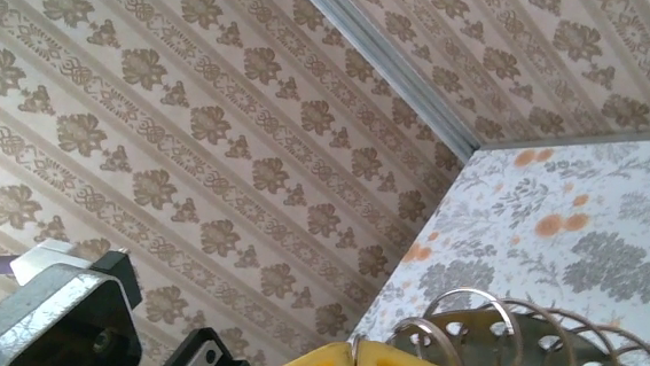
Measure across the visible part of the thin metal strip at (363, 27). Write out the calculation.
Physical size ≈ 5.5 cm
Edges: (349, 41), (371, 20)
Size in pixels = √((371 - 349)² + (41 - 20)²) = 30 px
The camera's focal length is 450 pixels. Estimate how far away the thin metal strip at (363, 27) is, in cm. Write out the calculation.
Depth = focal length × physical size / size in pixels = 450 × 5.5 / 30 = 82.5 cm
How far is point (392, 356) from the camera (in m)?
0.082
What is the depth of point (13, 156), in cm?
65.3
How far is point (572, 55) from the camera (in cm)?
62.1
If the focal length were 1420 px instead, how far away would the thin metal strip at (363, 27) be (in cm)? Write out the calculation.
Depth = focal length × physical size / size in pixels = 1420 × 5.5 / 30 = 260.3 cm
